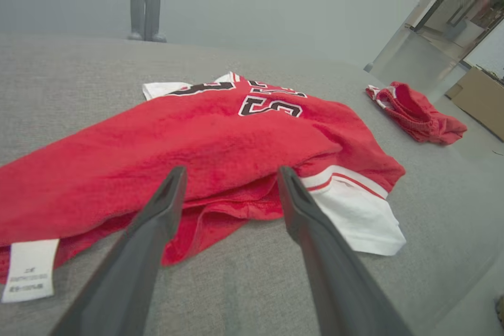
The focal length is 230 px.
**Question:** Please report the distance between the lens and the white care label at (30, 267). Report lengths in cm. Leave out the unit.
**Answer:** 12

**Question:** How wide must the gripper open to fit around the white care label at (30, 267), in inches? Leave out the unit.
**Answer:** 1

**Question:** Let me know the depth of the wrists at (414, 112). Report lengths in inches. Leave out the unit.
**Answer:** 15

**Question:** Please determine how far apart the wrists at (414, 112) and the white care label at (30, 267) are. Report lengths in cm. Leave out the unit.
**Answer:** 54

